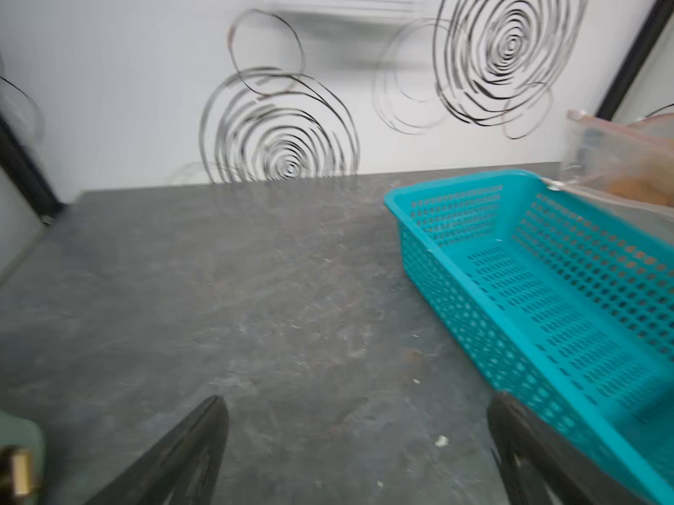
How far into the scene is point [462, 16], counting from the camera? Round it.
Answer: 51 cm
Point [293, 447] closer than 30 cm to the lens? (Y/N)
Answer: Y
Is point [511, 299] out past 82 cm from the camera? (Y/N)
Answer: N
